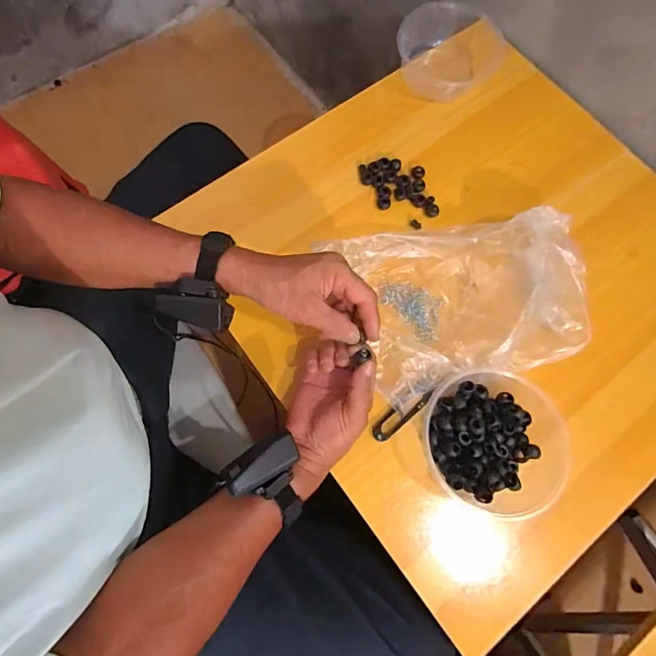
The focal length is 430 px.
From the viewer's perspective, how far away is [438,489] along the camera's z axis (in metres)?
0.486

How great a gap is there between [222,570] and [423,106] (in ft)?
2.048

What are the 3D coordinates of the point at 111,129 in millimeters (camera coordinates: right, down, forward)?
(-661, -605, 1223)

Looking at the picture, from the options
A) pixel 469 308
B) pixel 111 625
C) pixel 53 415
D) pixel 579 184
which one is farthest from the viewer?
pixel 579 184

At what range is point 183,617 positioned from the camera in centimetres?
33.6

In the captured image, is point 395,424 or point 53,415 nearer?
point 53,415

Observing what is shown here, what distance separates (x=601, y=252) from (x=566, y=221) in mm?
89

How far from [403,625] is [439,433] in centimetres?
19.2

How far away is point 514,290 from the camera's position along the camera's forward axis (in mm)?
532

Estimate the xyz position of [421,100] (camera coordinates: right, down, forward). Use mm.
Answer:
(137, -336, 622)

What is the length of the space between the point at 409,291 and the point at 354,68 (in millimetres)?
820

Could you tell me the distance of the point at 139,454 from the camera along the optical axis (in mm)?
380

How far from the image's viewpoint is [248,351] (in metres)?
0.509

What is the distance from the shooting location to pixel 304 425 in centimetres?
45.6

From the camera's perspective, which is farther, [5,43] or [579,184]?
[5,43]

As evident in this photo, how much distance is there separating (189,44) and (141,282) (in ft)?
3.775

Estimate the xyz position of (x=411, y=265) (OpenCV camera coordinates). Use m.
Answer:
(0.103, -0.080, 0.546)

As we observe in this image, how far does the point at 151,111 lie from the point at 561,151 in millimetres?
1135

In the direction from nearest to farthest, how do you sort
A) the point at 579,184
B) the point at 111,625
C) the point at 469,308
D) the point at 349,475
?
1. the point at 111,625
2. the point at 349,475
3. the point at 469,308
4. the point at 579,184

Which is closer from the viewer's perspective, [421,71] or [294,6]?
[421,71]

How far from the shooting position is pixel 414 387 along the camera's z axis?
51.3cm

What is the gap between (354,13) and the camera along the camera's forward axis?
953 mm

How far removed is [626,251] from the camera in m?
0.589
